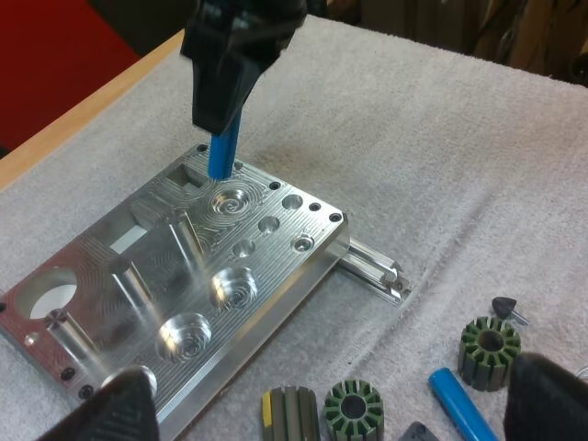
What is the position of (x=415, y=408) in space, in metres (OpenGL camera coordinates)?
(0.077, -0.125, -0.395)

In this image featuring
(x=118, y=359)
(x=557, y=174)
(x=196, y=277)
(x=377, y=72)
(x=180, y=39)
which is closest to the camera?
(x=118, y=359)

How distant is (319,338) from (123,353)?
145 millimetres

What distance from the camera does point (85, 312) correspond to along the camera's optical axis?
414 mm

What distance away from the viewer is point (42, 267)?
1.466ft

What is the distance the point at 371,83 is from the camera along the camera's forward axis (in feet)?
2.12

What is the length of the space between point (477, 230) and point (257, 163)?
0.23 meters

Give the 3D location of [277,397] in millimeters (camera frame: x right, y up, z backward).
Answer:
(-19, -112, -378)

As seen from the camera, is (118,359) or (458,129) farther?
(458,129)

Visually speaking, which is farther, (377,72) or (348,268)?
(377,72)

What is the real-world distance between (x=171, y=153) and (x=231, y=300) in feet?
0.83

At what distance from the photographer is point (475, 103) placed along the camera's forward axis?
23.72 inches

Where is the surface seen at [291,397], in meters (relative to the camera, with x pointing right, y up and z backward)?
(-0.009, -0.112, -0.376)

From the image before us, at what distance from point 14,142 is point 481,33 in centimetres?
85.6

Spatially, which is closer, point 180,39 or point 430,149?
point 430,149

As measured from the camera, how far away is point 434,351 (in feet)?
1.38

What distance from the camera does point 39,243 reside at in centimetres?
53.6

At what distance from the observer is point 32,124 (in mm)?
963

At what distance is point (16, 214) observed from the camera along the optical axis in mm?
567

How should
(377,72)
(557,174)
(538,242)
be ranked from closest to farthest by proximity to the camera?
1. (538,242)
2. (557,174)
3. (377,72)

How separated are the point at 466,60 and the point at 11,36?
68.9 centimetres

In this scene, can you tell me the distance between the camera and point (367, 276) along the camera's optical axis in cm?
45.5

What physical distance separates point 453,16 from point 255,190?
0.81 metres
